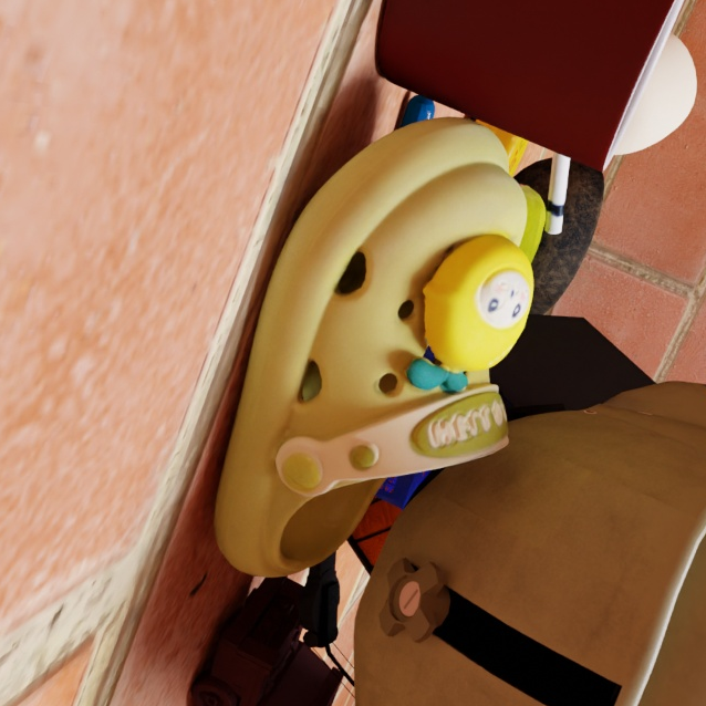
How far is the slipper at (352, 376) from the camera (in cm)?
35.6
